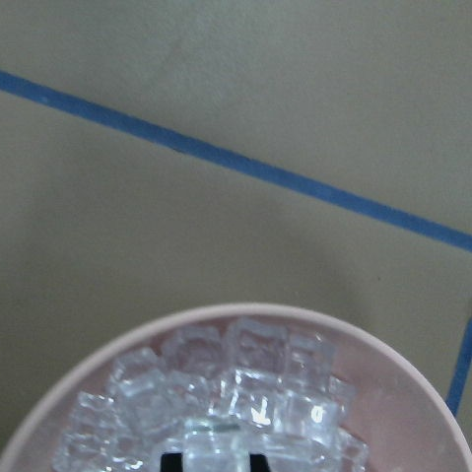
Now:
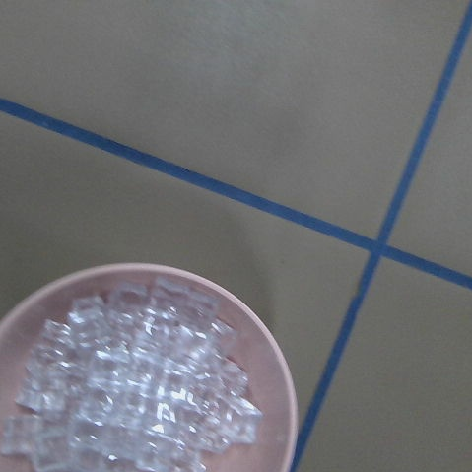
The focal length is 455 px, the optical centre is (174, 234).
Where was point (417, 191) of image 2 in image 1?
out of view
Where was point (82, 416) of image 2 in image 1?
out of view
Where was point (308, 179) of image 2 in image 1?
[405, 166]
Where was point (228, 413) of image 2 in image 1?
out of view
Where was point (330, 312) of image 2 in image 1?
[441, 341]
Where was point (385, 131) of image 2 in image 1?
out of view
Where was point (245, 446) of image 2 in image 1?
out of view
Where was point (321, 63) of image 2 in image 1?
[411, 13]
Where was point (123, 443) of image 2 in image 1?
out of view
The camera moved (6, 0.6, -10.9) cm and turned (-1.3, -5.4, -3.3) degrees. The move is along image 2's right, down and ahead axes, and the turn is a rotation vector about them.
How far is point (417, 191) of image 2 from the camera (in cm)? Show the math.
Match in image 1: out of view, so can't triangulate
Depth ≈ 38.1 cm
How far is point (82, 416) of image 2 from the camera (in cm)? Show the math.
Match in image 1: out of view, so can't triangulate
Depth ≈ 30.9 cm
